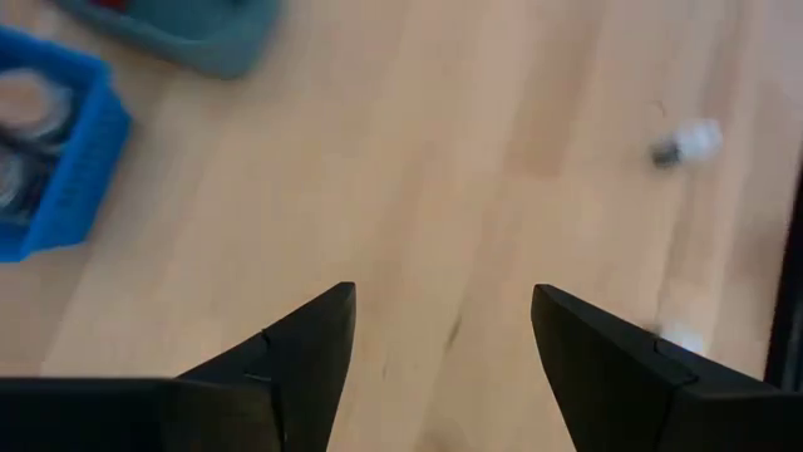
Check whether the blue tray @ <73, 193> lies right of the TCP.
no
What's the depth to the blue tray @ <73, 193>? Give it in cm.
about 23.2 centimeters
